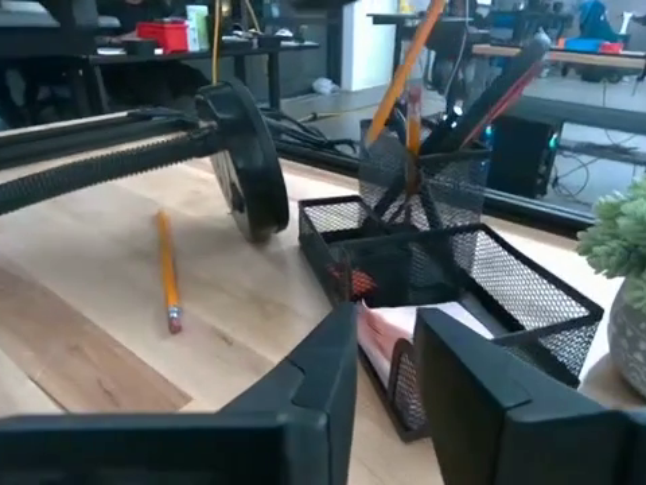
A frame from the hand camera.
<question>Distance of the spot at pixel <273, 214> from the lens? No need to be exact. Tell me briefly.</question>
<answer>I'd say 13 inches.</answer>
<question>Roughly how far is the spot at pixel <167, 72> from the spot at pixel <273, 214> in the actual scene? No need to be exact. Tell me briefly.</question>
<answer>Looks like 105 inches.</answer>
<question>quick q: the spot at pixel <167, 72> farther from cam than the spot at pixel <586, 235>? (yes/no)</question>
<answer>yes</answer>
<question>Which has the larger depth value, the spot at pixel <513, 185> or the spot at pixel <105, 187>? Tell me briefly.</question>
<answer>The spot at pixel <513, 185> is more distant.</answer>
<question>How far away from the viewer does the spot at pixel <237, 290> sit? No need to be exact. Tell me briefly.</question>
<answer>Approximately 12 inches.</answer>
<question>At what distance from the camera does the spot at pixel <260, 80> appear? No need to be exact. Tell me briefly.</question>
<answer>Looks like 162 inches.</answer>
